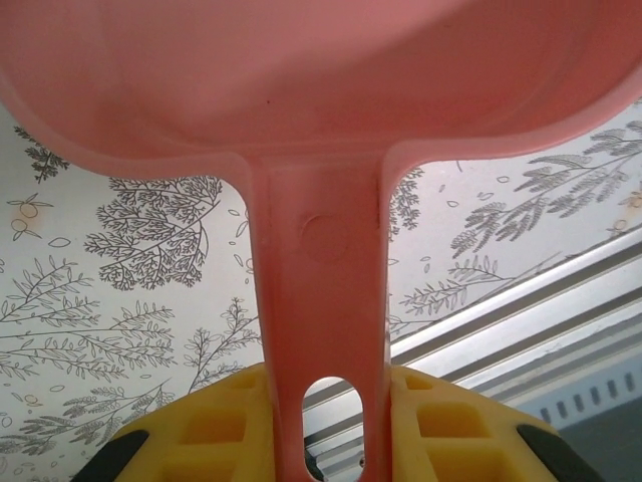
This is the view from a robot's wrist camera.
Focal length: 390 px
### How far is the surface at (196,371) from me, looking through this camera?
Depth: 8.3 inches.

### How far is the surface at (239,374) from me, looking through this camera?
Depth: 3.2 inches.

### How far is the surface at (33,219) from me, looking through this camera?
Depth: 6.6 inches.

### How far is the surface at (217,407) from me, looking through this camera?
Depth: 2.8 inches.

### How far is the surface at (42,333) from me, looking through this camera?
Depth: 7.6 inches.

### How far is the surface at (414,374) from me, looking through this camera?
Depth: 3.2 inches.

